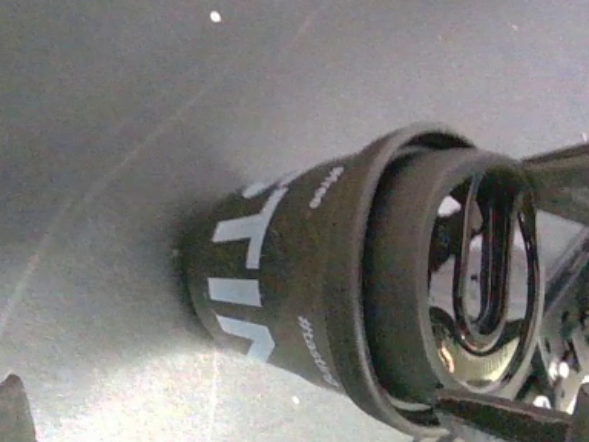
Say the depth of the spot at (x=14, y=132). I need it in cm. 18.7
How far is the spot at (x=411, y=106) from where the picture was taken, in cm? 33.4
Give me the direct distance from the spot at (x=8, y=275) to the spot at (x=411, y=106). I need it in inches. 9.0
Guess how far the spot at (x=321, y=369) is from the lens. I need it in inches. 6.3
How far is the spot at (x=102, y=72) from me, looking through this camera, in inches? 8.2
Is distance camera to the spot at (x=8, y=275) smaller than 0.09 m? no
